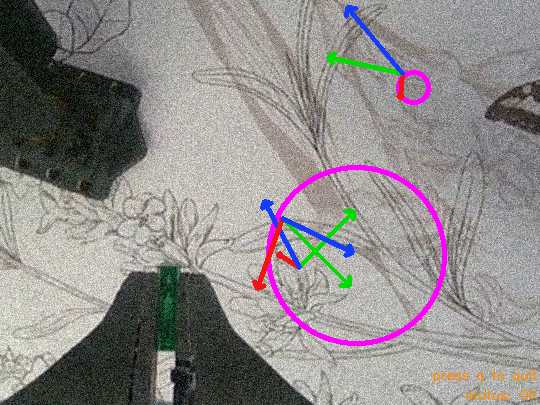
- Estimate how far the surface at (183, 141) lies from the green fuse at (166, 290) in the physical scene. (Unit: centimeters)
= 16.4
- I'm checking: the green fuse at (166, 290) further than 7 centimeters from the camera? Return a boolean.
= True
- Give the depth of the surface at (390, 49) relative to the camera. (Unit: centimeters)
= 28.1
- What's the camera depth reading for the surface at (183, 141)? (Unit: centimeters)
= 28.4
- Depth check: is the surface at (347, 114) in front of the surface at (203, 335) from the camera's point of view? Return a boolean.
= False
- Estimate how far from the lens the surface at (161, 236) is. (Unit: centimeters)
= 28.4
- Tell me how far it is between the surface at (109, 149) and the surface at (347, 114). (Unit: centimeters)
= 10.0
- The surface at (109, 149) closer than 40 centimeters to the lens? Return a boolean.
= True
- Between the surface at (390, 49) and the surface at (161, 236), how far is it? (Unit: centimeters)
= 12.4
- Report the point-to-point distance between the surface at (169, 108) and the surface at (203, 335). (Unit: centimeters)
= 19.6
